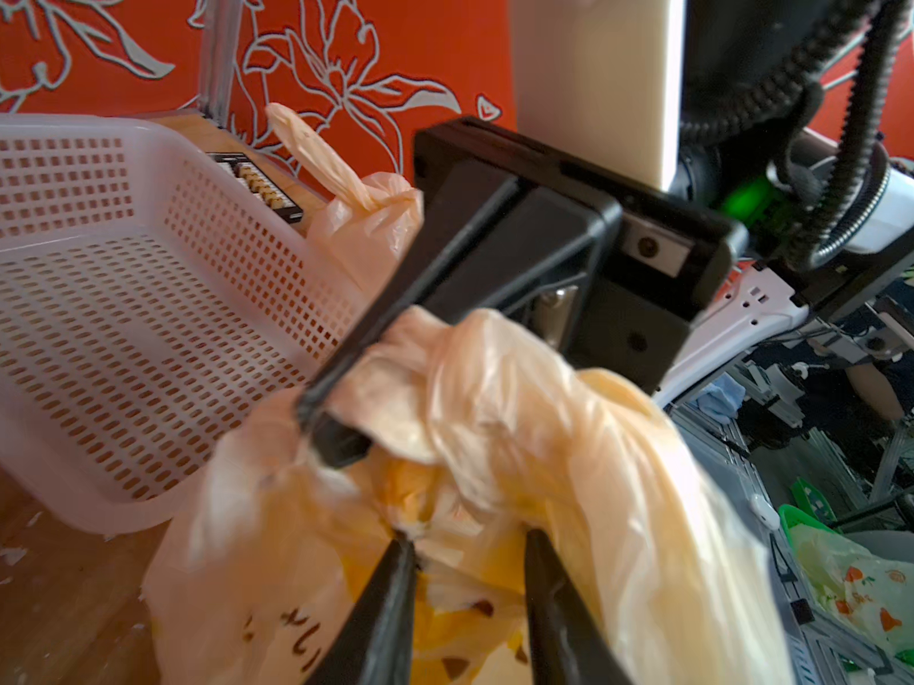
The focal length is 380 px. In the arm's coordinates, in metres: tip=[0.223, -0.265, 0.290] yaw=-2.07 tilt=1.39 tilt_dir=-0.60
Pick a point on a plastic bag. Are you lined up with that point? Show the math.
Plastic bag: at (537, 403)
Where the gripper would land, going straight down: below the image
Error right in the image ≈ -0.008 m
Error up in the image ≈ 0.008 m
Image right, in the arm's axes = (cos(yaw), sin(yaw)) = (cos(-2.07), sin(-2.07)) = (-0.479, -0.878)
Image up, in the arm's axes = (-sin(yaw), cos(yaw)) = (0.878, -0.479)
Move = error right × image right + error up × image up = -0.008 × (-0.479, -0.878) + 0.008 × (0.878, -0.479) = (0.011, 0.003) m
Target = tip + move = (0.223, -0.265) + (0.011, 0.003) = (0.234, -0.262) m
Length of the move = √(0.011² + 0.003²) = 0.011 m
Lined up (within 0.02 m)? 0.011 < 0.02, so yes
